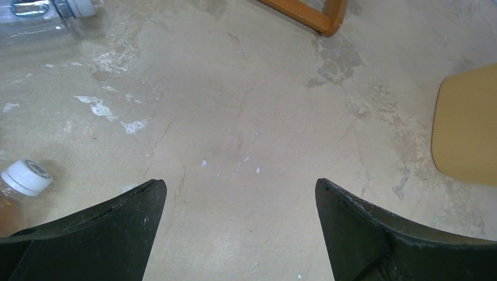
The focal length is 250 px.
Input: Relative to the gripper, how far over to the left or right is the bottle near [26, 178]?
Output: left by 17.4 cm
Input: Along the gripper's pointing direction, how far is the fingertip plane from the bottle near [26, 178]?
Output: 3.2 cm
